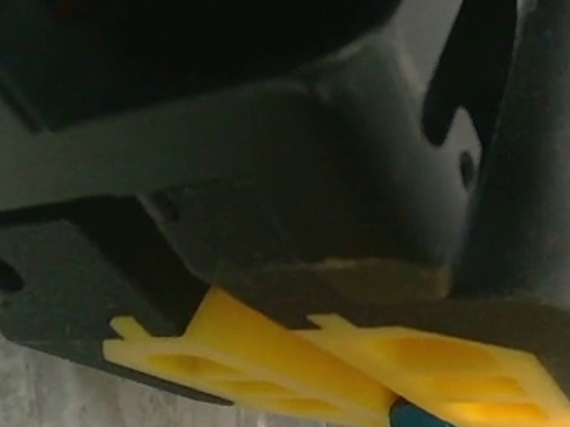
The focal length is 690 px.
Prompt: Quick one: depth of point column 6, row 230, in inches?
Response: 2.5 inches

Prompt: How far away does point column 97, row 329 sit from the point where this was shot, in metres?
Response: 0.075 metres

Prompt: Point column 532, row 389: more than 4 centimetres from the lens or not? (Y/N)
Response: Y

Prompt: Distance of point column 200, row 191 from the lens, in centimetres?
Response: 4.6 centimetres

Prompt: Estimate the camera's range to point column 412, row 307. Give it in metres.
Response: 0.051 metres

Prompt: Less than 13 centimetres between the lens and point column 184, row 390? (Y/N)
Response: Y

